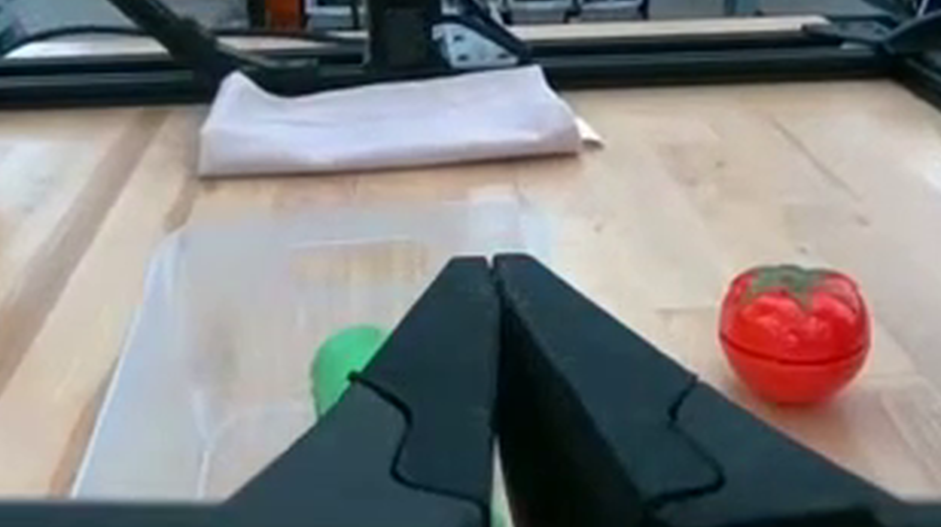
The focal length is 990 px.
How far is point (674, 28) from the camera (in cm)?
80.6
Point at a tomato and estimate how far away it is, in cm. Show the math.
Pixel: (796, 336)
Edge pixels: (720, 335), (869, 335)
Apparent size = 869 - 720 = 149 px
Physical size ≈ 5.2 cm
Depth = focal length * physical size / apparent size = 990 * 5.2 / 149 = 34.6 cm
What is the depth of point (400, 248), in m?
0.502
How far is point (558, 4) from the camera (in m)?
2.137
